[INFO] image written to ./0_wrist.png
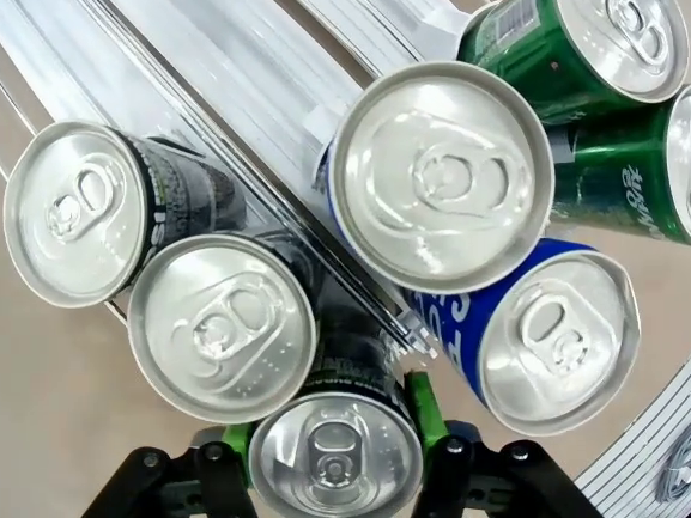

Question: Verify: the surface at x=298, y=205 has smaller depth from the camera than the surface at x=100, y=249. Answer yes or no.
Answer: No.

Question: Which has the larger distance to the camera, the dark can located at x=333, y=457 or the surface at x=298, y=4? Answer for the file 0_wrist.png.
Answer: The surface at x=298, y=4 is further.

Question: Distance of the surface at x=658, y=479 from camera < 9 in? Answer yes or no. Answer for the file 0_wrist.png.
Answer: No.

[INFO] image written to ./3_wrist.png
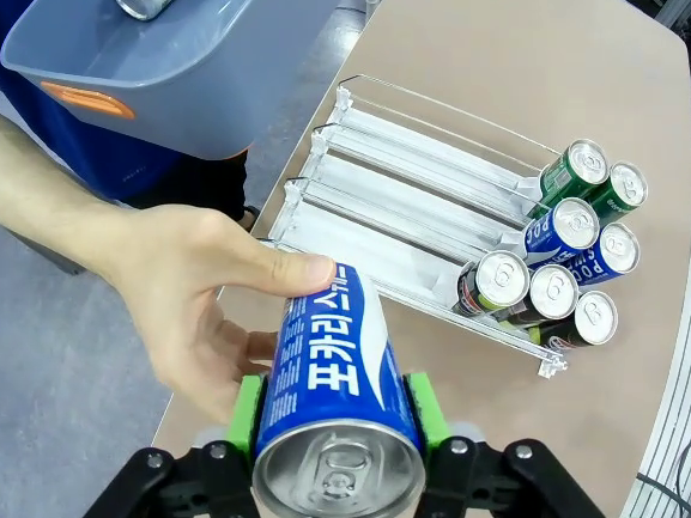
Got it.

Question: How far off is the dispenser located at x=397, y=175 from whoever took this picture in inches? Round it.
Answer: The camera is 21 in from the dispenser located at x=397, y=175.

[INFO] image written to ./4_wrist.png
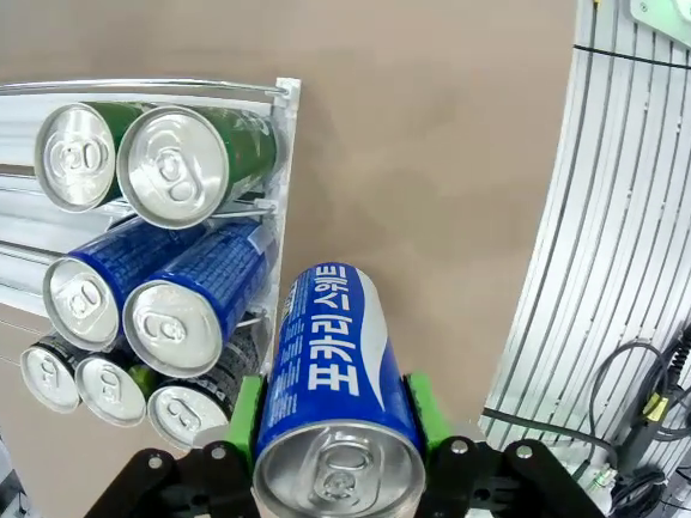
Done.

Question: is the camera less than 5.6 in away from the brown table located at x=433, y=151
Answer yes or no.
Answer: No.

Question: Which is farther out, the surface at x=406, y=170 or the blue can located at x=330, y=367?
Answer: That would be the surface at x=406, y=170.

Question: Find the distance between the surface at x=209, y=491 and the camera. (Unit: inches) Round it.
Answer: The camera is 3 in from the surface at x=209, y=491.

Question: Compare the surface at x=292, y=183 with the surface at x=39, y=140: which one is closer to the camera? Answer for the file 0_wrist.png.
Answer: The surface at x=39, y=140, it seems.

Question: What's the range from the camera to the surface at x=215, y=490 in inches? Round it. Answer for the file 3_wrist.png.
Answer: About 3 in.

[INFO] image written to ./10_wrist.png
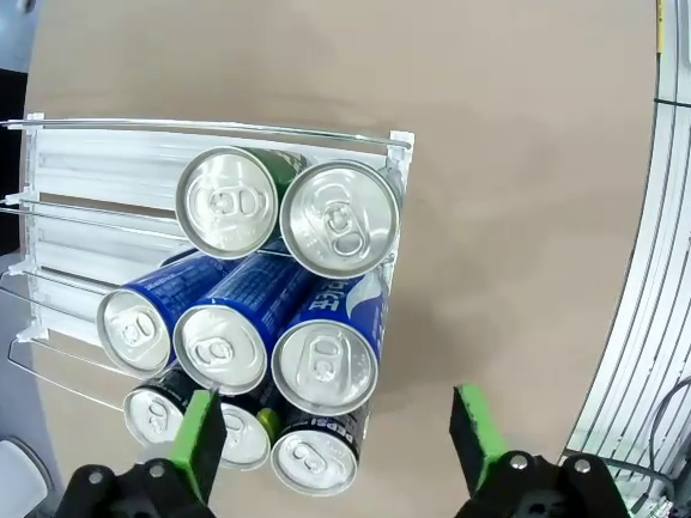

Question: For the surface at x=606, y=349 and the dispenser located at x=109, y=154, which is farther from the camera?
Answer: Probably the surface at x=606, y=349.

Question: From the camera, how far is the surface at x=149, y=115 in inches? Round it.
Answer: The surface at x=149, y=115 sits about 13 in away.

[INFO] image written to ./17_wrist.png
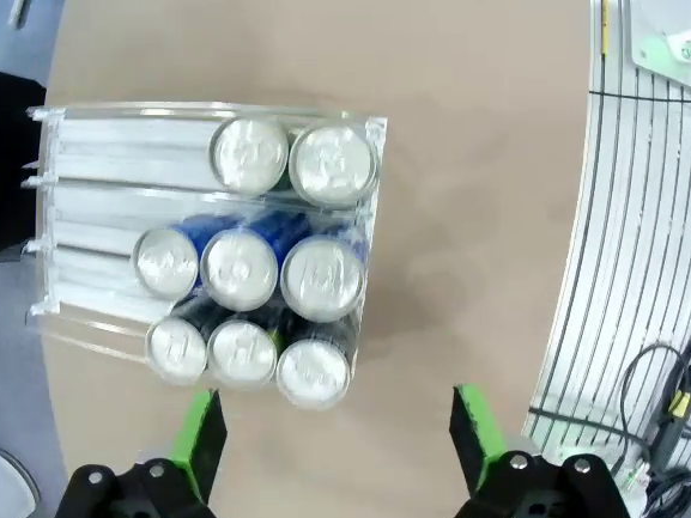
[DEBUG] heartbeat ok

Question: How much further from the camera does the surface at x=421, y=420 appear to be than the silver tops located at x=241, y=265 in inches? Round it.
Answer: 6 in farther.

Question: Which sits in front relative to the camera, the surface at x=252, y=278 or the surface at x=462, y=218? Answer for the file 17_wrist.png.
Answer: The surface at x=252, y=278 is the nearer one.

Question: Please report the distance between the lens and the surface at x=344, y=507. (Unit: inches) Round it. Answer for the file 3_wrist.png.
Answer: I'd say 4 in.

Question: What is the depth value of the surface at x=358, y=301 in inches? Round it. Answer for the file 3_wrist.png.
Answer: Approximately 7 in.

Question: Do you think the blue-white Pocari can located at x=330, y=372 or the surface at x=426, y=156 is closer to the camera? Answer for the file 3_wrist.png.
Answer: The blue-white Pocari can located at x=330, y=372 sits closer.

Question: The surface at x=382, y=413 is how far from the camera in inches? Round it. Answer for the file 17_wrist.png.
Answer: Estimated at 17 in.

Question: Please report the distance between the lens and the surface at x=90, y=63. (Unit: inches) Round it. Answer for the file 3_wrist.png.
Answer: About 12 in from the camera.

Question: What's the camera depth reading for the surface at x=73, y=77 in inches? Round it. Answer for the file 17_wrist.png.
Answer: The depth is 15 in.

